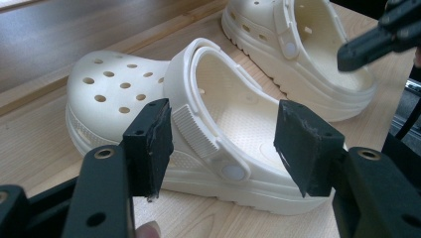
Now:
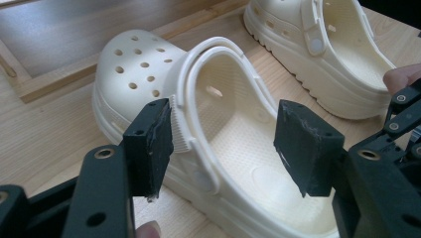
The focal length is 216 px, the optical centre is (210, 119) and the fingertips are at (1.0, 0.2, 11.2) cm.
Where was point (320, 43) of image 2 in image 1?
[293, 47]
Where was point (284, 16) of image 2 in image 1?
[259, 20]
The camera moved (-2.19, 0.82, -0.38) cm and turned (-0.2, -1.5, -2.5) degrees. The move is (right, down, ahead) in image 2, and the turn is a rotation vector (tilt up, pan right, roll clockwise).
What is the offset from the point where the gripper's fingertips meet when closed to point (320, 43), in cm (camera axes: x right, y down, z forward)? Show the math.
In image 1: (293, 47)
Lens distortion: small
Corrected for the turn = (293, 47) rotated by (0.2, 1.5, 2.5) degrees = (303, 49)
Shift in x = 303 - 320 = -17 px
Pixels from centre = 303 - 210 = 93 px
Depth = (focal length * move right - pixels from centre * move ahead) / shift = (216 * (-2.19) - 93 * (-0.38)) / (-17) = (-473.04 - (-35.34)) / (-17) = -437.7 / (-17) = 25.7 cm
Right of the camera = (x - centre x) * depth / focal length = (320 - 210) * 25.7 / 216 = 13.1 cm
Down from the camera = (y - centre y) * depth / focal length = (43 - 119) * 25.7 / 216 = -9.0 cm
From the fingertips = (right, down, depth) - fingertips = (13.1, -9.0, 25.7) - (1.0, 0.2, 11.2) = (12.1, -9.2, 14.5) cm
If I closed now, would that point be between the fingertips? no
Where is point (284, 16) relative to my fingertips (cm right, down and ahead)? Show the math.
In image 1: (259, 20)
Lens distortion: small
Corrected for the turn = (259, 20) rotated by (0.2, 1.5, 2.5) degrees = (269, 21)
Shift in x = 269 - 284 = -15 px
Pixels from centre = 269 - 210 = 59 px
Depth = (focal length * move right - pixels from centre * move ahead) / shift = (216 * (-2.19) - 59 * (-0.38)) / (-15) = (-473.04 - (-22.42)) / (-15) = -450.62 / (-15) = 30.0 cm
Right of the camera: about 10.4 cm
Down from the camera: about -14.5 cm
From the fingertips = (right, down, depth) - fingertips = (10.4, -14.5, 30.0) - (1.0, 0.2, 11.2) = (9.4, -14.7, 18.8) cm
If I closed now, would that point be between the fingertips? no
